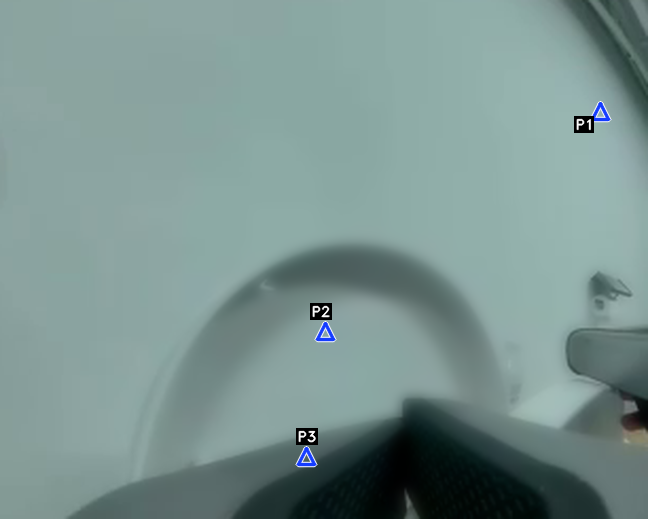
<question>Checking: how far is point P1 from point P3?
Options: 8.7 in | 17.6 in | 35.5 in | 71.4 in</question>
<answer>71.4 in</answer>
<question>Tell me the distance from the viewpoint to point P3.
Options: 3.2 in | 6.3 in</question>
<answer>3.2 in</answer>
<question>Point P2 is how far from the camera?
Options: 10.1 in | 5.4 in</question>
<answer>10.1 in</answer>
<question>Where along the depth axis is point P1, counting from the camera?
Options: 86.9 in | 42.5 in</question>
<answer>42.5 in</answer>
